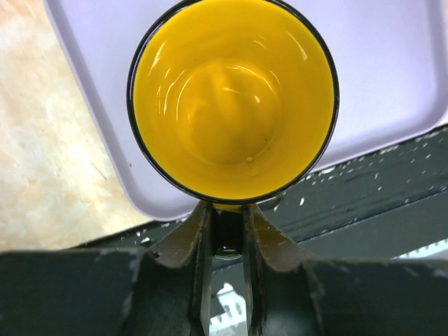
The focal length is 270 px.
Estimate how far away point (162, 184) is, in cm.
24.5
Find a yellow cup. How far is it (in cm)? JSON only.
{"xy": [234, 89], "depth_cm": 16.3}
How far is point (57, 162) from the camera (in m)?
0.235
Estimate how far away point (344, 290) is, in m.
0.034
